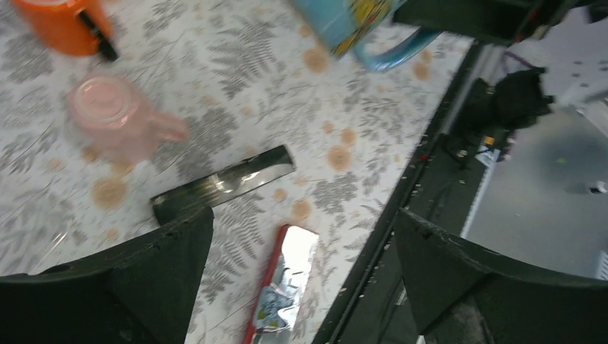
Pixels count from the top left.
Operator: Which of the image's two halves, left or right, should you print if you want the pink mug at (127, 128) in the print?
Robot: Left.
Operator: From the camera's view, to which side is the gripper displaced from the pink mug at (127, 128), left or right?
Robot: Right.
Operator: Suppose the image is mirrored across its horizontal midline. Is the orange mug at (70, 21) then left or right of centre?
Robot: Left.
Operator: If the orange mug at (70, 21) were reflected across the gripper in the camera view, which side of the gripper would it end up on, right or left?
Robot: Right.
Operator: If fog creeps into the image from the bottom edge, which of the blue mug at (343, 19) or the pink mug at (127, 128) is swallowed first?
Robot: The pink mug.
